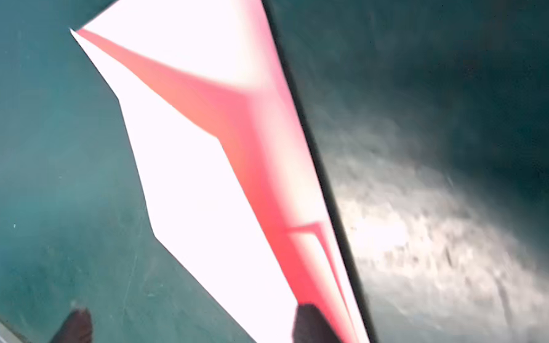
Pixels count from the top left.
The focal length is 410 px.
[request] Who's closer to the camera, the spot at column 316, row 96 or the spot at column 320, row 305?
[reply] the spot at column 316, row 96
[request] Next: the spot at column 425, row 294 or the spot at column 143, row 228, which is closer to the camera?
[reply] the spot at column 425, row 294
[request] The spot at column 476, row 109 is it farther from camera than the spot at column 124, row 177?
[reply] no
